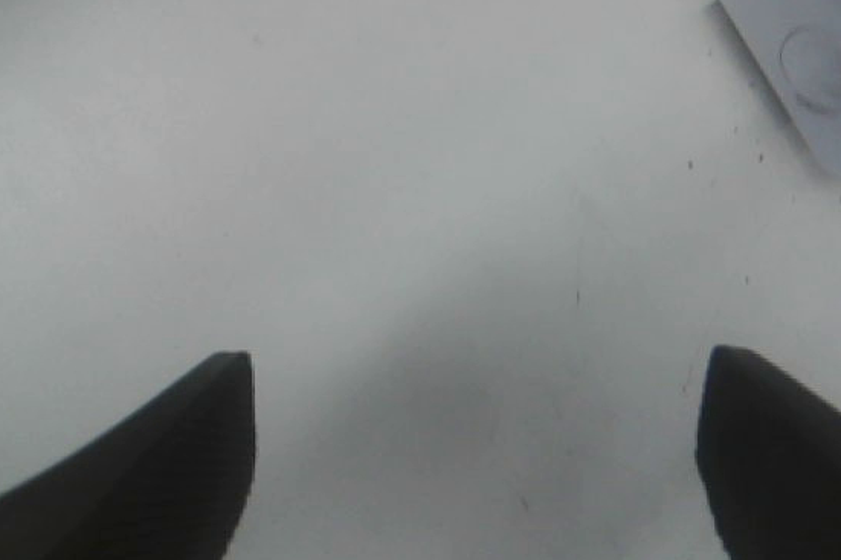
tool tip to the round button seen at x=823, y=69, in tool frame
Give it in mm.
right by 133 millimeters, then up by 17 millimeters, then forward by 184 millimeters
